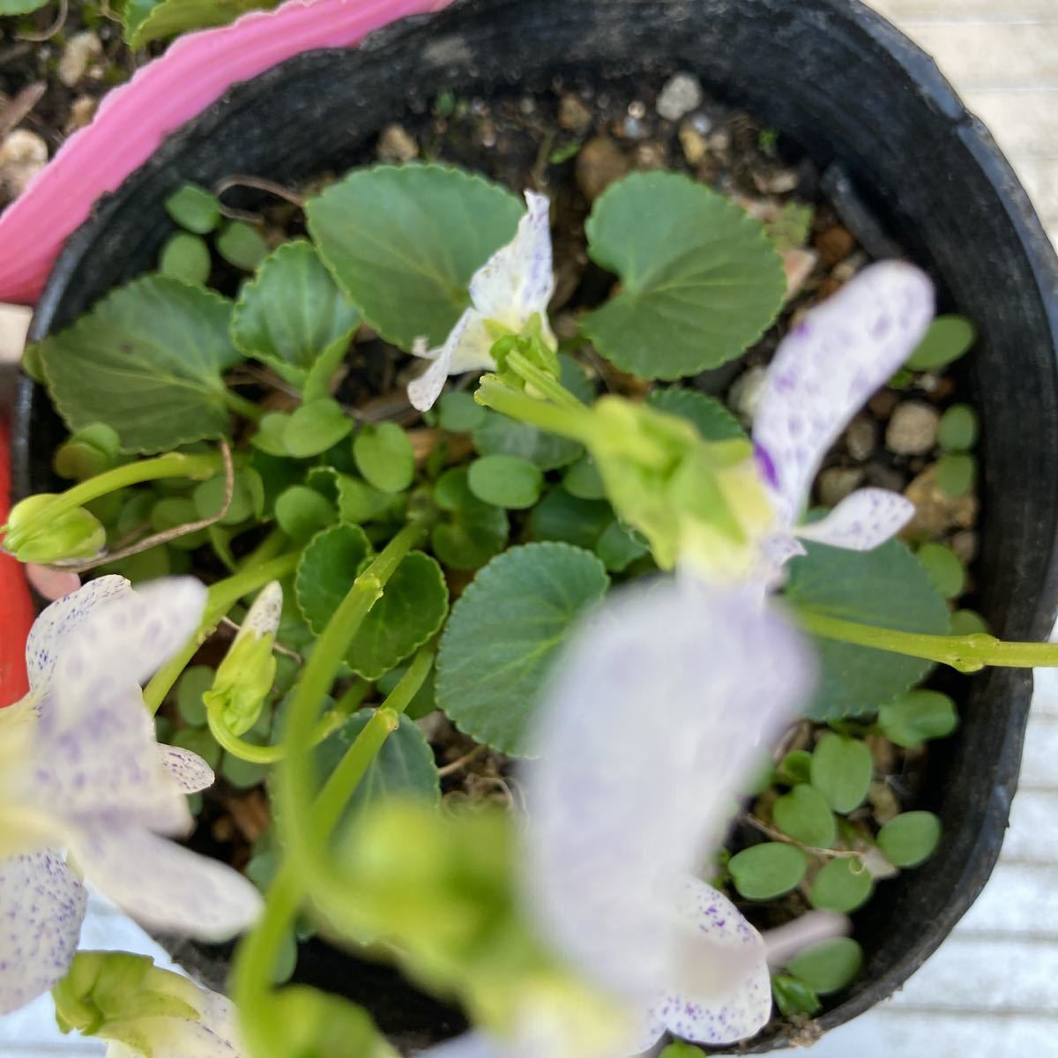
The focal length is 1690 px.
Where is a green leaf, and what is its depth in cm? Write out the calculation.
Pixel: (412, 243)
Edges: (323, 258), (517, 222)
Size in the image = √((517 − 323)² + (258 − 222)²) = 197 px
Actual size ≈ 1.8 cm
Distance = focal length × actual size / size in the image = 1690 × 1.8 / 197 = 15.4 cm
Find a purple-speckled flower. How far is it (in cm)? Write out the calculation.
Pixel: (831, 398)
Edges: (781, 564), (876, 265)
Size in the image = √((876 − 781)² + (564 − 265)²) = 314 px
Actual size ≈ 2.0 cm
Distance = focal length × actual size / size in the image = 1690 × 2.0 / 314 = 10.8 cm
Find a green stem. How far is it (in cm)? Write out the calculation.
Pixel: (212, 619)
Edges: (143, 699), (293, 551)
Size in the image = √((293 − 143)² + (699 − 551)²) = 211 px
Actual size ≈ 1.7 cm
Distance = focal length × actual size / size in the image = 1690 × 1.7 / 211 = 13.6 cm
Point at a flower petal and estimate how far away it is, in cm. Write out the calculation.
Pixel: (650, 763)
Edges: (577, 959), (716, 592)
Size in the image = √((716 − 577)² + (959 − 592)²) = 392 px
Actual size ≈ 1.8 cm
Distance = focal length × actual size / size in the image = 1690 × 1.8 / 392 = 7.8 cm
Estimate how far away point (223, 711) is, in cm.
11.8
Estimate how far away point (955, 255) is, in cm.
15.1
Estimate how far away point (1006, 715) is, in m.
0.140
